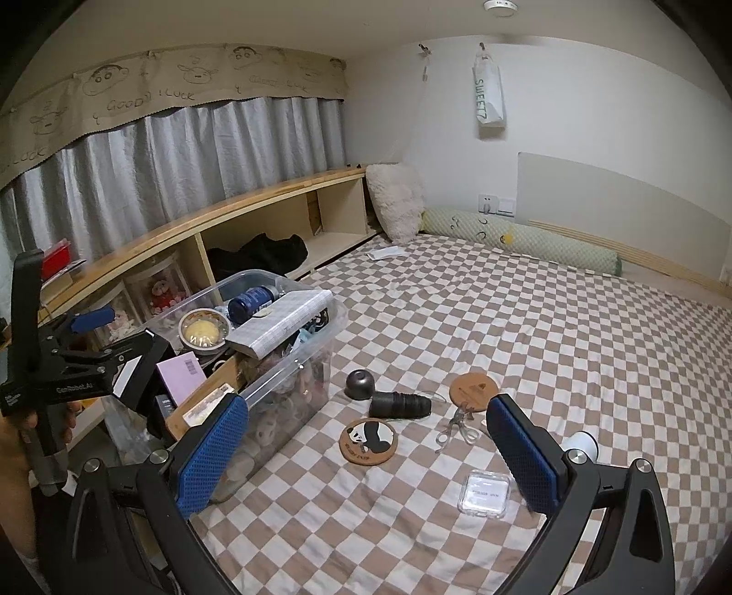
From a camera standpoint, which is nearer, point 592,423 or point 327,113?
point 592,423

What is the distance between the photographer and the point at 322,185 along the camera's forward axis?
0.865 meters

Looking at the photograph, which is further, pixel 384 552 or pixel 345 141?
pixel 345 141

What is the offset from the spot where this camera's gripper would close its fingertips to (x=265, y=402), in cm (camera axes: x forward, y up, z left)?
(22.0, -8.0, 13.9)

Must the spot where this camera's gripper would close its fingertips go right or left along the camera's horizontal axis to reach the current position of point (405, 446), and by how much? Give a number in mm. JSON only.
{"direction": "right", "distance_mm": 59}

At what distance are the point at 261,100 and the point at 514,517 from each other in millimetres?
1394

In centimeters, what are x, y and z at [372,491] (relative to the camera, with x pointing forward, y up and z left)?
(35.5, -25.8, -0.5)

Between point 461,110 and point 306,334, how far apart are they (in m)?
1.156

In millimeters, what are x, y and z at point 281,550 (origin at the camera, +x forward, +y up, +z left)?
(269, -318, 117)

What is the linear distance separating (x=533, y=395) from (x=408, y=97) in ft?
4.205

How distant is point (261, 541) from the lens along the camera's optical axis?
0.910ft

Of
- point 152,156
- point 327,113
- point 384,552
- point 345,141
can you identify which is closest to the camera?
point 384,552

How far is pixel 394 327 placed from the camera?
2.276 ft

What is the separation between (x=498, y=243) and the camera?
1.031m

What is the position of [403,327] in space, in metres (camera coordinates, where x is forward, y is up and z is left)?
(0.692, -0.031, -0.086)

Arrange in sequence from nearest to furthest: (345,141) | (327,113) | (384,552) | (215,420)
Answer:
1. (215,420)
2. (384,552)
3. (327,113)
4. (345,141)

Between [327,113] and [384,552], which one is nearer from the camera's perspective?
[384,552]

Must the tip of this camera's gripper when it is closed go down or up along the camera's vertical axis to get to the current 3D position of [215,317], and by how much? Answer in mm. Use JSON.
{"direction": "up", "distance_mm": 32}

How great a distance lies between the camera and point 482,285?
832mm

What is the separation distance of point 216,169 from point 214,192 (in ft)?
0.291

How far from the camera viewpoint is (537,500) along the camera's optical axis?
0.061 m

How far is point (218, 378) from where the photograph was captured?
328 millimetres

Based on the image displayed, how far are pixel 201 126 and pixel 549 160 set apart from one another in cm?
131.4

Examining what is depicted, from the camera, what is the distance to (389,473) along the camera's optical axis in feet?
1.245

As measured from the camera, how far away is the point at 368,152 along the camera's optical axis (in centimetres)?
127.0

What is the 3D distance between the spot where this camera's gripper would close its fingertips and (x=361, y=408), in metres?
0.398

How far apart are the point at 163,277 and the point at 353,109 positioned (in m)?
1.197
